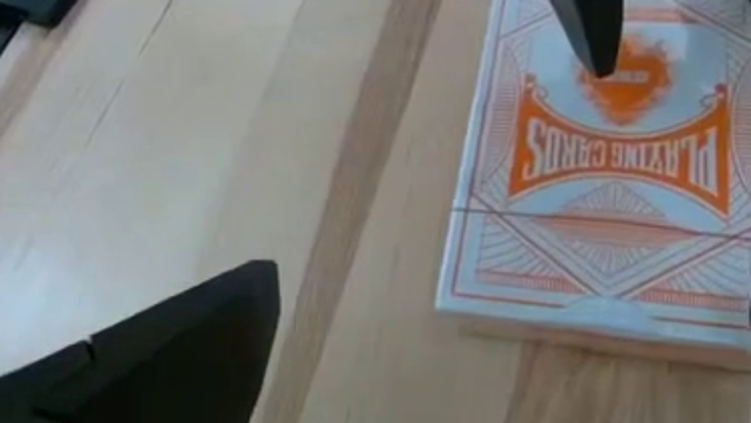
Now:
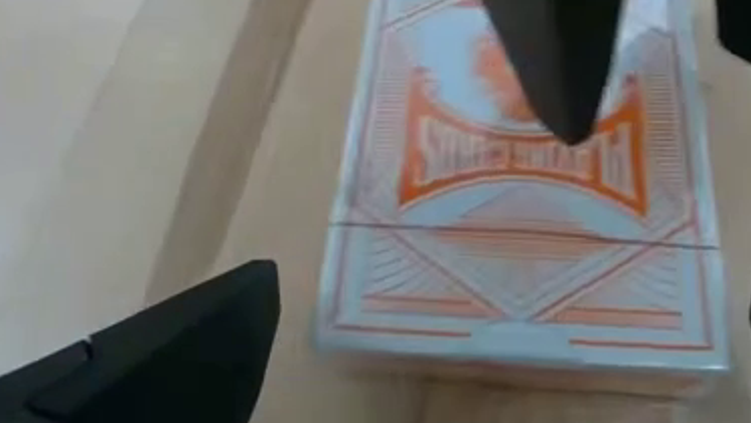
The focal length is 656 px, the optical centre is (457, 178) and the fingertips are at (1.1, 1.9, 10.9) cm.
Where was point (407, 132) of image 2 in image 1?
[518, 132]
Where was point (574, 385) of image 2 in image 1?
[656, 354]
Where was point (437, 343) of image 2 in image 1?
[537, 312]
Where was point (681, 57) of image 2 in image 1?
out of view
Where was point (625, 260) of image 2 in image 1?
[704, 250]
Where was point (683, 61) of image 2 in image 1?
out of view
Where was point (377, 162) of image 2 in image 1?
[492, 157]
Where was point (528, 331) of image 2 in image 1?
[614, 306]
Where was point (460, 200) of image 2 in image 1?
[561, 192]
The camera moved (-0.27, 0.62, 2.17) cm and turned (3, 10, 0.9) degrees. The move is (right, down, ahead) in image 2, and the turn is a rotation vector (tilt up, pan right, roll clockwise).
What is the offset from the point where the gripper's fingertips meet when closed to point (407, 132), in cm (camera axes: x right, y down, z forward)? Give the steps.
Match in image 1: (518, 132)
Lens distortion: small
Without the rotation = (518, 132) rotated by (-3, -10, -0.9) degrees = (403, 166)
Disparity in y = 166 - 132 = 34 px
Pixels from centre = 166 - 178 = -12 px
Depth = (focal length * move down - pixels from centre * move ahead) / disparity = (656 * 0.62 - (-12) * 2.17) / 34 = (406.72 - (-26.04)) / 34 = 432.76 / 34 = 12.7 cm
Right of the camera = (x - centre x) * depth / focal length = (407 - 457) * 12.7 / 656 = -1.0 cm
Down from the camera = (y - centre y) * depth / focal length = (132 - 178) * 12.7 / 656 = -0.9 cm
From the fingertips = (right, down, depth) - fingertips = (-1.0, -0.9, 12.7) - (1.1, 1.9, 10.9) = (-2.1, -2.8, 1.8) cm
Would closing now pinch that exact spot? no
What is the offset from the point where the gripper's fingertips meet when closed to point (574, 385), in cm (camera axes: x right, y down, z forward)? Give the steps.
Match in image 1: (656, 354)
Lens distortion: small
Without the rotation = (656, 354) rotated by (-3, -10, -0.9) degrees = (541, 382)
Disparity in x = 541 - 574 = -33 px
Pixels from centre = 541 - 457 = 84 px
Depth = (focal length * move right - pixels from centre * move ahead) / disparity = (656 * (-0.27) - 84 * 2.17) / (-33) = (-177.12 - 182.28) / (-33) = -359.4 / (-33) = 10.9 cm
Right of the camera = (x - centre x) * depth / focal length = (574 - 457) * 10.9 / 656 = 1.9 cm
Down from the camera = (y - centre y) * depth / focal length = (385 - 178) * 10.9 / 656 = 3.4 cm
From the fingertips = (right, down, depth) - fingertips = (1.9, 3.4, 10.9) - (1.1, 1.9, 10.9) = (0.8, 1.5, 0.0) cm
Would closing now pinch that exact spot? maybe
